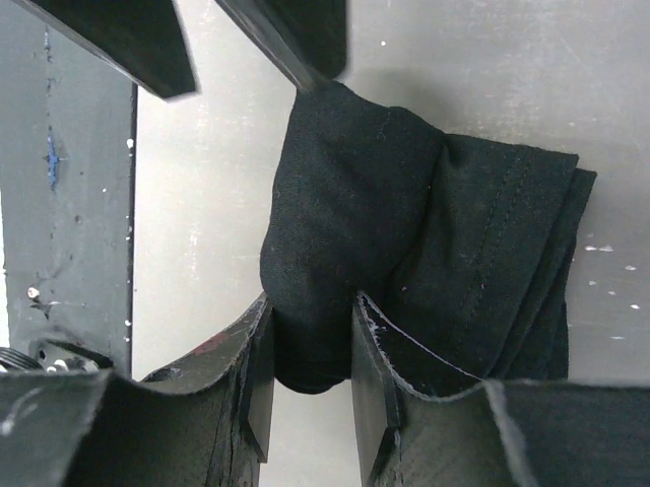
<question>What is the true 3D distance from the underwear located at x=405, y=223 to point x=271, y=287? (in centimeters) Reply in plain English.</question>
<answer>The distance of the underwear located at x=405, y=223 from point x=271, y=287 is about 4.8 centimeters.</answer>
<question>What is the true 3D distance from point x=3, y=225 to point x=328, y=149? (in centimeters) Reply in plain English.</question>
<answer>The distance of point x=3, y=225 from point x=328, y=149 is about 25.8 centimeters.</answer>
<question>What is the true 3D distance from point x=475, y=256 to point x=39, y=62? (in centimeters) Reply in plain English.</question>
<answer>The distance of point x=475, y=256 from point x=39, y=62 is about 26.0 centimeters.</answer>
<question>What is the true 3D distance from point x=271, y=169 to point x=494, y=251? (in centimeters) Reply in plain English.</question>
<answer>The distance of point x=271, y=169 from point x=494, y=251 is about 10.0 centimeters.</answer>
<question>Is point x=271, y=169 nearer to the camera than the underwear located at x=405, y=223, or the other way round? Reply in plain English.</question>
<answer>From the camera's viewpoint, the closer of the underwear located at x=405, y=223 and point x=271, y=169 is the underwear located at x=405, y=223.</answer>
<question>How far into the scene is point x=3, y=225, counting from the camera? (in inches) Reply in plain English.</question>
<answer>From the viewpoint of this photo, point x=3, y=225 is 10.3 inches away.</answer>
